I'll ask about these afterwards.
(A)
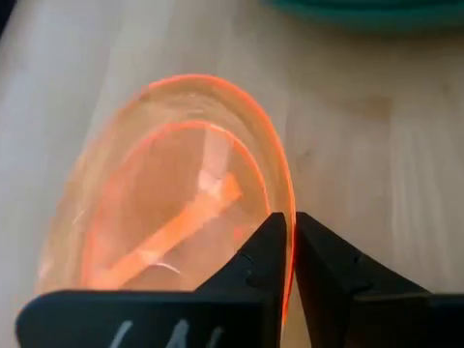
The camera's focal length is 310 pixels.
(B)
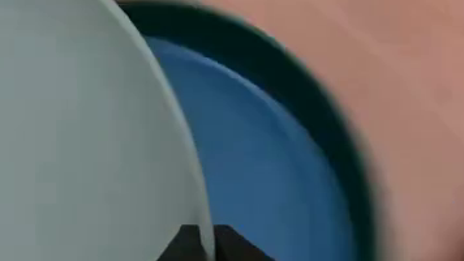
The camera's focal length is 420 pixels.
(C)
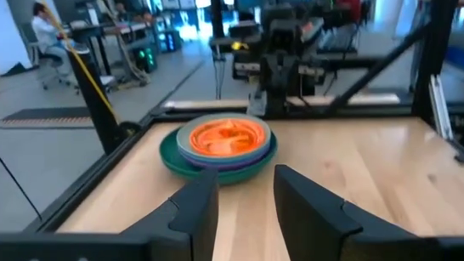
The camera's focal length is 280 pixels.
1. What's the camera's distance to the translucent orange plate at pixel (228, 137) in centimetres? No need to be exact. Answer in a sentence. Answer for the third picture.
The translucent orange plate at pixel (228, 137) sits 60 cm from the camera.
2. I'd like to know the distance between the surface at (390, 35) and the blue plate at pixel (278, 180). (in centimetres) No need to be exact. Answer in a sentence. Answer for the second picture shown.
distance from the surface at (390, 35) to the blue plate at pixel (278, 180) is roughly 10 cm
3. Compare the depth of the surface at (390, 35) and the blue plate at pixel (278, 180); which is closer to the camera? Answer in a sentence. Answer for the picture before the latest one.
Of the surface at (390, 35) and the blue plate at pixel (278, 180), the camera is closer to the blue plate at pixel (278, 180).
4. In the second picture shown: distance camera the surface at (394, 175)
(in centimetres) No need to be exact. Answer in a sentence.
The distance between the camera and the surface at (394, 175) comes out to 25 cm.
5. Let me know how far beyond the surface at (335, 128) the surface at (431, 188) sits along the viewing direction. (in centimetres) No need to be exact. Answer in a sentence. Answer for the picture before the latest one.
The depth of the surface at (431, 188) exceeds that of the surface at (335, 128) by 4 cm.
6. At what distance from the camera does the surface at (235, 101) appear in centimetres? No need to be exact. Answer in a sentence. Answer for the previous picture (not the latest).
The image puts the surface at (235, 101) at a depth of 22 cm.
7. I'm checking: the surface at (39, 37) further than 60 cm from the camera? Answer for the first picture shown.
no
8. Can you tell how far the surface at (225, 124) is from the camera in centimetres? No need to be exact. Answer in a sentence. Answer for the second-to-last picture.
The surface at (225, 124) appears at a camera distance of 22 cm.
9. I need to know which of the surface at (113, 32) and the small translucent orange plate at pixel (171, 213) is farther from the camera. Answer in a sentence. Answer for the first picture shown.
From the camera's viewpoint, the farther of the surface at (113, 32) and the small translucent orange plate at pixel (171, 213) is the surface at (113, 32).
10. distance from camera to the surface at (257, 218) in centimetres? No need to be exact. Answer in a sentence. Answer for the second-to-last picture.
From the lens, the surface at (257, 218) is about 22 cm away.
